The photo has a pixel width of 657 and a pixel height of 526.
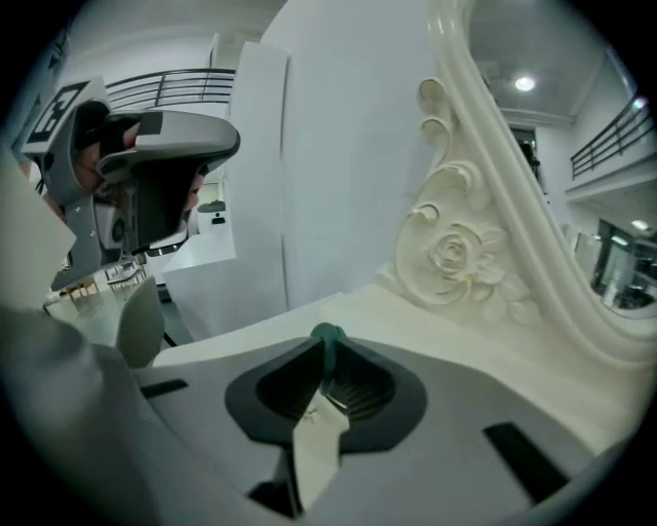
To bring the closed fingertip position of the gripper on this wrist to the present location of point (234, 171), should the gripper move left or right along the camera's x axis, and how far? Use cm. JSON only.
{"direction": "left", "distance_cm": 39.2}

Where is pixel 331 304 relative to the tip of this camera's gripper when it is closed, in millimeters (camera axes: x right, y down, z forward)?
(11, 12, 110)

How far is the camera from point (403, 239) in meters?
0.204

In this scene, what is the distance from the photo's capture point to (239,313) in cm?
73.9

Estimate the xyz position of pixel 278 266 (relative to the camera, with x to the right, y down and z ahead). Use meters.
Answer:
(-0.267, 0.037, 0.805)

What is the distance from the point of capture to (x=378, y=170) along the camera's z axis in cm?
27.3

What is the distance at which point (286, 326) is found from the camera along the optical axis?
0.287m

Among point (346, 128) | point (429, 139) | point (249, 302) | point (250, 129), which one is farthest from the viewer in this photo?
point (249, 302)

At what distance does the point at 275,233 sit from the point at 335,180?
1.522ft

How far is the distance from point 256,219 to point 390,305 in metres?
0.672

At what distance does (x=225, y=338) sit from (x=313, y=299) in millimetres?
403

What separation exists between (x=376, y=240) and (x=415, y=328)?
19.3cm

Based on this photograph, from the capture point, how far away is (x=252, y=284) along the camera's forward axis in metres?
0.741

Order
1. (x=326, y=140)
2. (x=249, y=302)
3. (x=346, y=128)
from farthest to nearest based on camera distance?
(x=249, y=302) → (x=326, y=140) → (x=346, y=128)

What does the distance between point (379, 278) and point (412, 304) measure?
0.226 feet

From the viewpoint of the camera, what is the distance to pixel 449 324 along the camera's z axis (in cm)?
16.7

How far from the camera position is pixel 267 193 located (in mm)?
659

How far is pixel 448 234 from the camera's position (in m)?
0.148

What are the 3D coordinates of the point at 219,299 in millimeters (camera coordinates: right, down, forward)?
(-537, 196, 656)

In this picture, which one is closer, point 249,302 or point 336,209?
point 336,209

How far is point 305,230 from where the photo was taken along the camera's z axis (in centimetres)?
56.5

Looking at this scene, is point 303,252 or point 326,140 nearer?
point 326,140

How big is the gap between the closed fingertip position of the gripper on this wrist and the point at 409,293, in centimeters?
16.5

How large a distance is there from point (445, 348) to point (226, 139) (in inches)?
11.31

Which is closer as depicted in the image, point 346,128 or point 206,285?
point 346,128

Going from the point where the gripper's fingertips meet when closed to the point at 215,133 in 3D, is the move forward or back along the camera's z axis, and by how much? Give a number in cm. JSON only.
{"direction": "back", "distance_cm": 2.9}

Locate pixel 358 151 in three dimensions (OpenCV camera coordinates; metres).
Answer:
(0.067, -0.239, 0.298)
